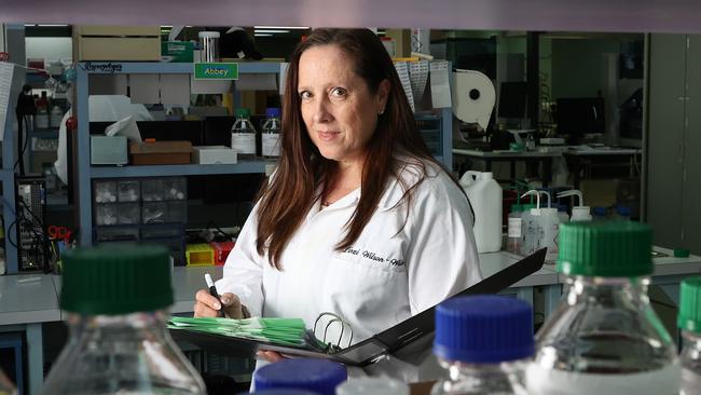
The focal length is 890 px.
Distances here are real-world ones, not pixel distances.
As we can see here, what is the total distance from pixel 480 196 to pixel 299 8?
3.13 metres

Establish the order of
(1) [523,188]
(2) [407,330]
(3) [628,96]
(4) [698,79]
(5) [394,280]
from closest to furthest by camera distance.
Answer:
(2) [407,330] < (5) [394,280] < (1) [523,188] < (4) [698,79] < (3) [628,96]

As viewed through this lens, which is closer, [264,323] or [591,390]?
[591,390]

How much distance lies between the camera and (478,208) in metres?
3.82

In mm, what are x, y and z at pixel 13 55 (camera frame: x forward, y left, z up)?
(4309, 1635, 688)

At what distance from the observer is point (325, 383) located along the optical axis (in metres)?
0.57

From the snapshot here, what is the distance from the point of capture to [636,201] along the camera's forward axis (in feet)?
27.3

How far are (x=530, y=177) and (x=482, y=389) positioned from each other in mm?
8983

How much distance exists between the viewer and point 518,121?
10.2 metres

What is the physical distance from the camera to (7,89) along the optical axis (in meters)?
3.41

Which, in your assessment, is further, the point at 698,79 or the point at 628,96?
the point at 628,96

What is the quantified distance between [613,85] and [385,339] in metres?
9.22

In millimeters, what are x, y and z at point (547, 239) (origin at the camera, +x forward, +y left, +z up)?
(3670, -813, -172)

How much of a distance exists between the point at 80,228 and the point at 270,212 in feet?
5.72

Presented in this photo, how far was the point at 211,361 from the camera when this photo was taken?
374 cm

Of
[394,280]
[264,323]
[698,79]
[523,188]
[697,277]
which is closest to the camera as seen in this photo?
[697,277]

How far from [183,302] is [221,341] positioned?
160 centimetres

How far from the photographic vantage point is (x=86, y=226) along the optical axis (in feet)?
11.6

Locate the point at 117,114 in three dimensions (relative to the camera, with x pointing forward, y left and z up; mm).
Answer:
(6023, 1583, 560)

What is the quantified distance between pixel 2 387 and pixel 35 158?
29.6 feet

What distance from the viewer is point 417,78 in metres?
3.90

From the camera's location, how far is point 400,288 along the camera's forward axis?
1859mm

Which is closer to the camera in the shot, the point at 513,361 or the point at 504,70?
the point at 513,361
